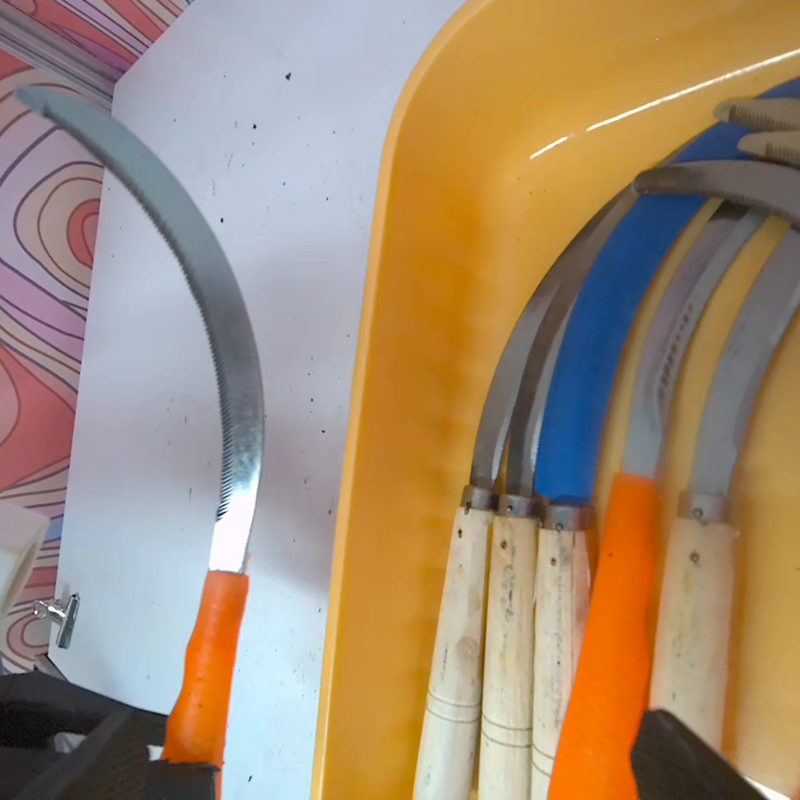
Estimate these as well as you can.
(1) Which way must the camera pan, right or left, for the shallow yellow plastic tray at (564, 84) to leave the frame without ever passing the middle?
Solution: Left.
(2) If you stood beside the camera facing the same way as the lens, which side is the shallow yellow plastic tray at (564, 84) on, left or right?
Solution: Right.
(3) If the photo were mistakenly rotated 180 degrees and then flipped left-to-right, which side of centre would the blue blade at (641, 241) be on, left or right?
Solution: Right.
